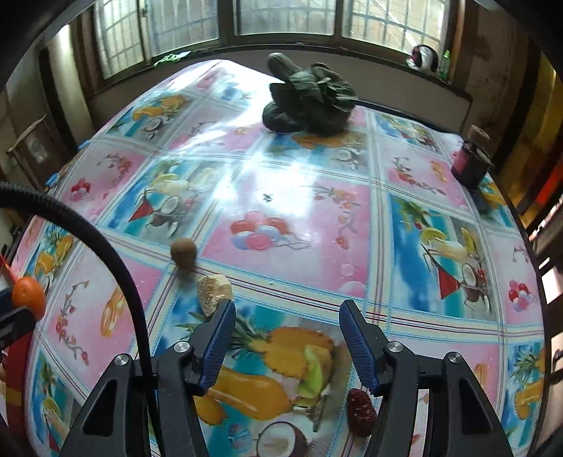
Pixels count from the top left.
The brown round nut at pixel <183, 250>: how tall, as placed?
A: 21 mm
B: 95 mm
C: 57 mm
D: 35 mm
A: 21 mm
